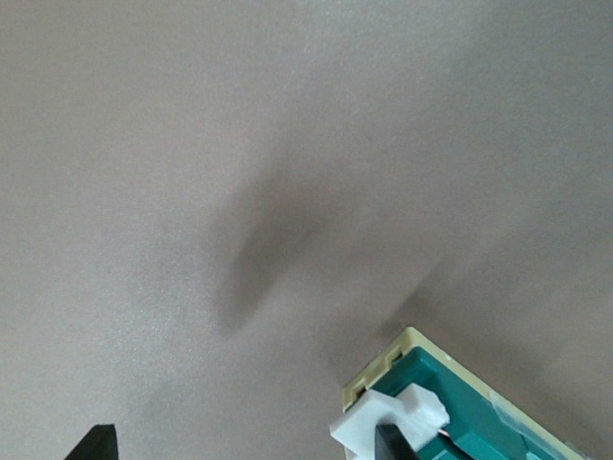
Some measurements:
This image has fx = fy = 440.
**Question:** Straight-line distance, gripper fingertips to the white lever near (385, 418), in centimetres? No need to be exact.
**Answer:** 5

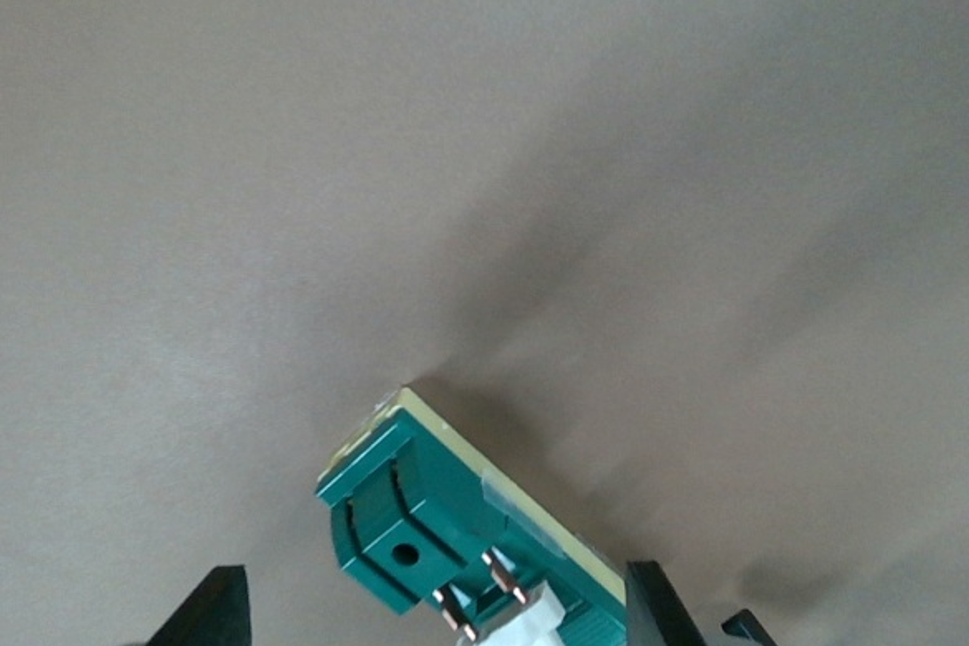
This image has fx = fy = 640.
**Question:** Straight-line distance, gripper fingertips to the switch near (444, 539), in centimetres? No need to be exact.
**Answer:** 3

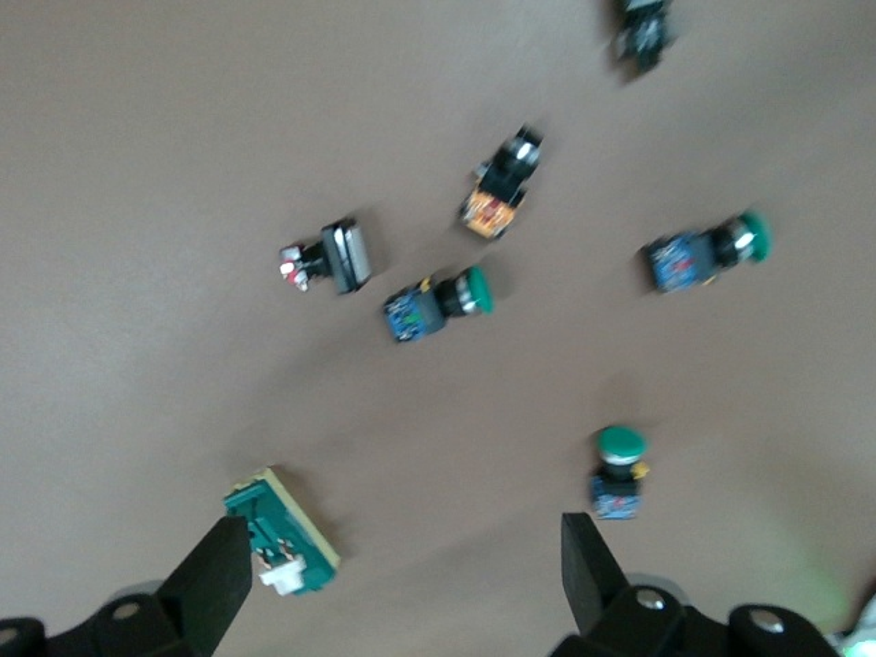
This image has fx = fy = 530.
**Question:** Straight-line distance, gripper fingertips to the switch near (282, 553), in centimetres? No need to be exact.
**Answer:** 36

